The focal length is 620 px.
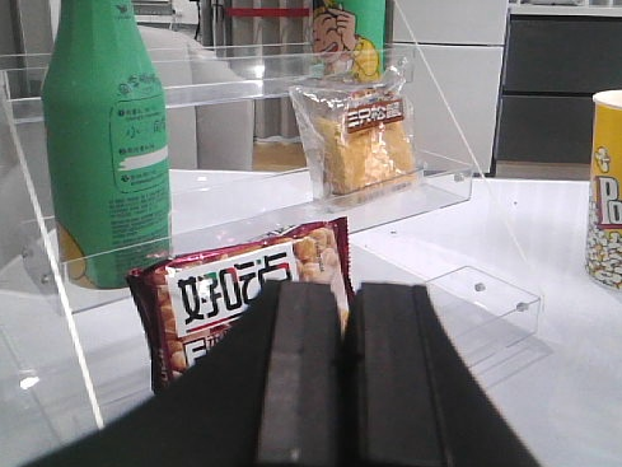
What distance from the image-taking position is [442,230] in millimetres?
735

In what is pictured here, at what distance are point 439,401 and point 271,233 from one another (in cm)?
32.1

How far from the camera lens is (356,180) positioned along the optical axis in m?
0.484

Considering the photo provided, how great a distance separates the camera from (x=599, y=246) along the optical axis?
59.2 cm

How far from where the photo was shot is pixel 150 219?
373 mm

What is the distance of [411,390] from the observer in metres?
0.084

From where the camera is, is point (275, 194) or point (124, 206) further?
point (275, 194)

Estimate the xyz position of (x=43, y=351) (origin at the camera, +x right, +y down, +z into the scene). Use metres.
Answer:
(-0.205, 0.090, 0.505)

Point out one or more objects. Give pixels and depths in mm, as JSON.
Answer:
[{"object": "bread", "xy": [359, 143], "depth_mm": 483}, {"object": "dark reddish-brown snack packet", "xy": [237, 297], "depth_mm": 361}]

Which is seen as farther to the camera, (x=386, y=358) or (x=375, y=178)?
(x=375, y=178)

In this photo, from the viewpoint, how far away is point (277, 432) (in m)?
0.077

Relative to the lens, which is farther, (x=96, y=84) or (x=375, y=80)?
(x=375, y=80)

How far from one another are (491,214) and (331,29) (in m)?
0.380

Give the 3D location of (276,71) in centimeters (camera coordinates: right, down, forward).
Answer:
(-2.6, -12.2, 46.6)

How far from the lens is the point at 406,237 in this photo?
71.8 centimetres

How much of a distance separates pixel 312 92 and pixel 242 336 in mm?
397

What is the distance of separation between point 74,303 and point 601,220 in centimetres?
46.4

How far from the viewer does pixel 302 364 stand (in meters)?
0.090
